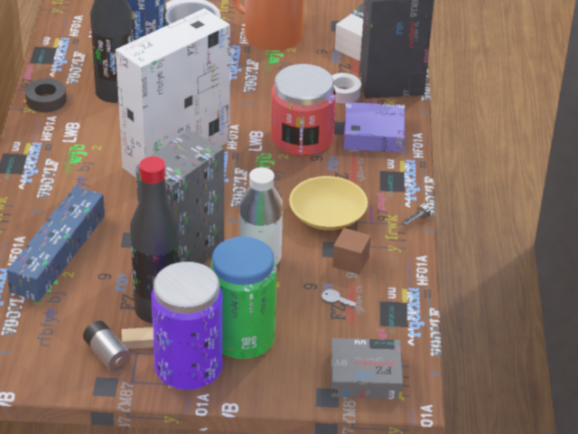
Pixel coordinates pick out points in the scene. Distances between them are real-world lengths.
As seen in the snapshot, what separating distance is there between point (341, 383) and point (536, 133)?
1766 mm

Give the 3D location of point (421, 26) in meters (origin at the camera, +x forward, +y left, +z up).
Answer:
(2.250, -0.191, 0.274)

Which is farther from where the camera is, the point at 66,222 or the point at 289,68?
the point at 289,68

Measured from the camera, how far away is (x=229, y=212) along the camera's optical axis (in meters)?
2.117

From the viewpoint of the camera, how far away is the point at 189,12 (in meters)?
2.319

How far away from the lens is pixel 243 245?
1.859 meters

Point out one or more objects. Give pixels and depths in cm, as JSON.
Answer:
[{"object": "box", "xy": [374, 127], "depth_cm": 222.6}, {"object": "bowl", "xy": [328, 202], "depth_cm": 213.2}]

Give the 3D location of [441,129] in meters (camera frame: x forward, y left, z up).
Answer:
(3.502, -0.341, 0.195)

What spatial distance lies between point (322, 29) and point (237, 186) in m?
0.413

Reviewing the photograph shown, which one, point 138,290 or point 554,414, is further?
point 554,414

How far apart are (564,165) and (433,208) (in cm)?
79.4

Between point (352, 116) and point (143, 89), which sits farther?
point (352, 116)

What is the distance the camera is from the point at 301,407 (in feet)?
6.071

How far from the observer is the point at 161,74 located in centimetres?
206.1

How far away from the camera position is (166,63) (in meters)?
2.058

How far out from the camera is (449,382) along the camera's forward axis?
9.548 feet

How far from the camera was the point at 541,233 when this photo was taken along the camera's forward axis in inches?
122.71

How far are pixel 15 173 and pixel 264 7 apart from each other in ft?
1.540
